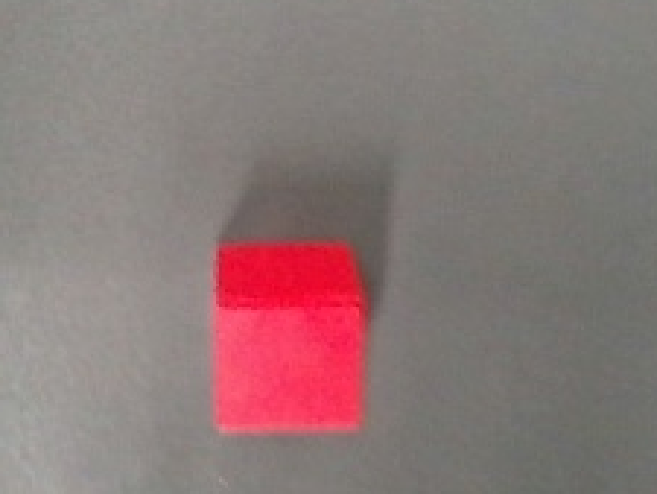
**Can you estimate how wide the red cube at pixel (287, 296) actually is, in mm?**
Approximately 34 mm.

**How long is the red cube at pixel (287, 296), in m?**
0.049 m, roughly.

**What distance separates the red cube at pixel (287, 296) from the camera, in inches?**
It's 10.4 in away.

